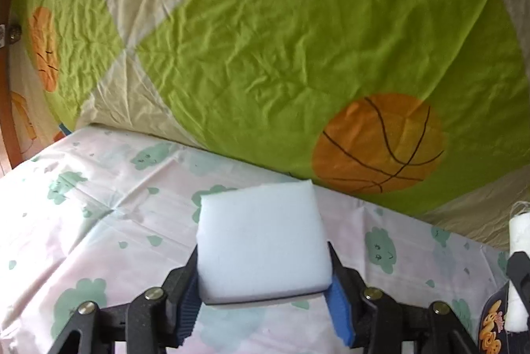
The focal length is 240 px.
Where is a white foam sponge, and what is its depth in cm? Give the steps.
Location: (261, 240)
Edges: (197, 250), (325, 236)
Size in pixels = sqrt((325 - 197)^2 + (250 - 236)^2) = 129 px
Actual size ≈ 5.6 cm
Distance from the camera = focal length * actual size / size in pixels = 240 * 5.6 / 129 = 10.4 cm
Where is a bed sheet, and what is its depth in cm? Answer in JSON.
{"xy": [96, 218], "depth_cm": 18.9}
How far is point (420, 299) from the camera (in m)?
0.19
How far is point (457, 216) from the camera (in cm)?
27.7
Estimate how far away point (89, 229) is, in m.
0.18
